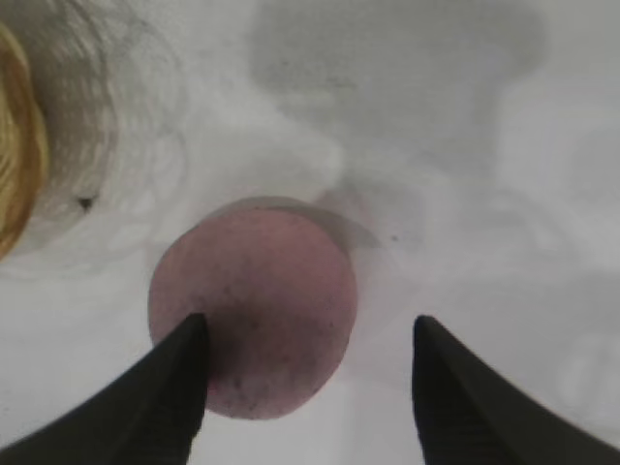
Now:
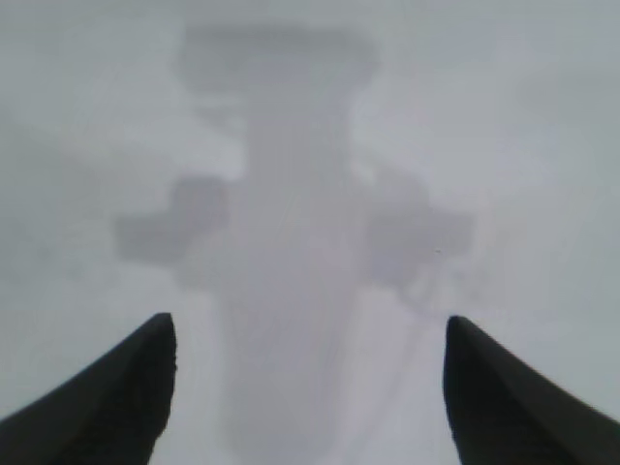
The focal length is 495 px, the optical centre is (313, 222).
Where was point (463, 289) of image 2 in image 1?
out of view
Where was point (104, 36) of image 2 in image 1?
out of view
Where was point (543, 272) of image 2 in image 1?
out of view
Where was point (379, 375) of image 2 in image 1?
out of view
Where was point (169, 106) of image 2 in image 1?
out of view
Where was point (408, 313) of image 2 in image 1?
out of view
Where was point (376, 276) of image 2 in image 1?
out of view
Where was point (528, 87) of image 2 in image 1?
out of view
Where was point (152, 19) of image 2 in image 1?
out of view
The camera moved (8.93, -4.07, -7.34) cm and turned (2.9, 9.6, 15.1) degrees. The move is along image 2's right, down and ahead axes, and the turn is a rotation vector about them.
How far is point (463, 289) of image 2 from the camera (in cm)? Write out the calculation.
In image 1: out of view, so can't triangulate
Estimated depth ≈ 27.4 cm
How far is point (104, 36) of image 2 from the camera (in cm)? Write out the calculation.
In image 1: out of view, so can't triangulate
Estimated depth ≈ 22.9 cm
